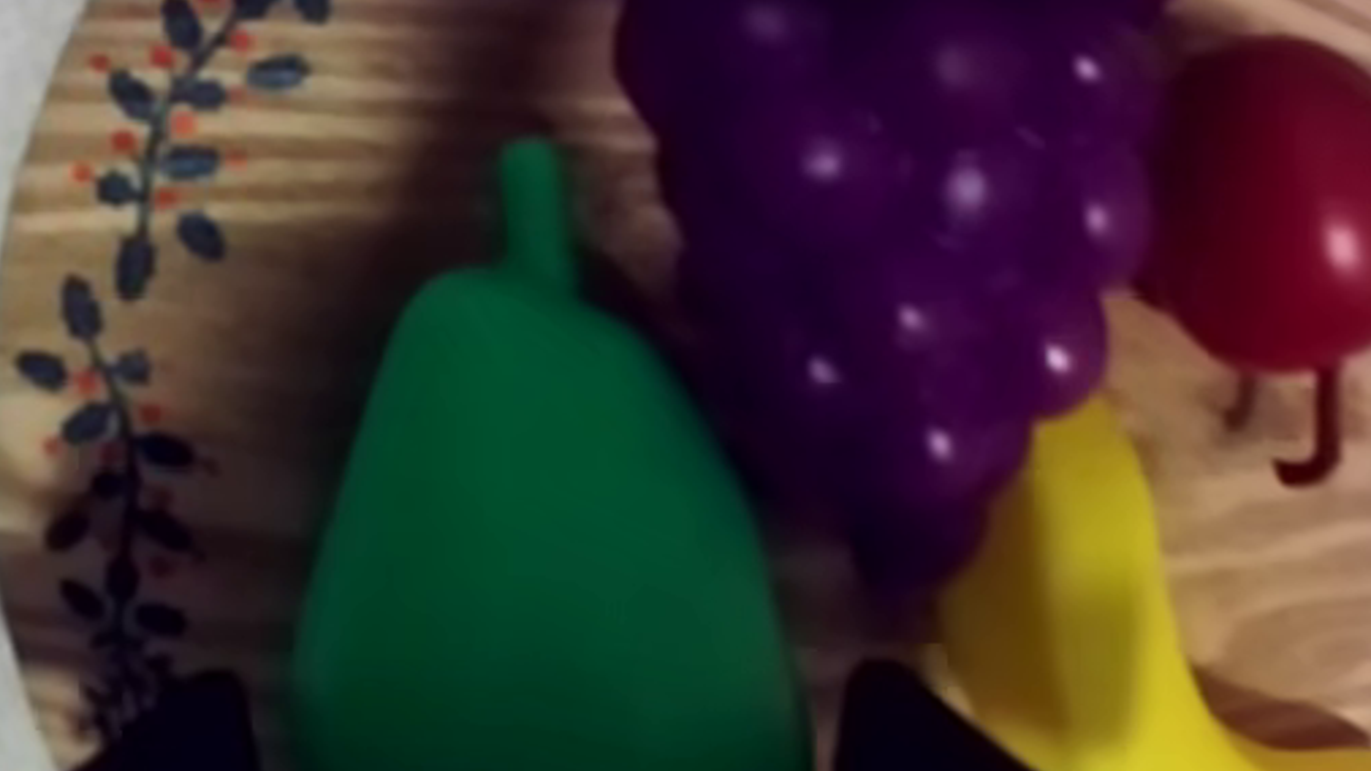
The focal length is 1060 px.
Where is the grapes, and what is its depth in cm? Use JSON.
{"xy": [897, 191], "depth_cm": 9.5}
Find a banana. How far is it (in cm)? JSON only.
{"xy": [1111, 685], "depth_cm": 12.7}
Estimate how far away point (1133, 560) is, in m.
0.126
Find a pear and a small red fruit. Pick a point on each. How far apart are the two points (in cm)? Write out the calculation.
Pear: at (541, 658), depth ~ 10.2 cm
Small red fruit: at (1288, 204), depth ~ 10.6 cm
Difference across the image ~ 10.4 cm
Depth difference = 10.6 - 10.2 = 0.4 cm
Total distance = sqrt(difference across the image**2 + depth difference**2) = sqrt(10.4**2 + 0.4**2) = 10.4 cm
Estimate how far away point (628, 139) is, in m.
0.129
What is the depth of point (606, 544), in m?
0.104
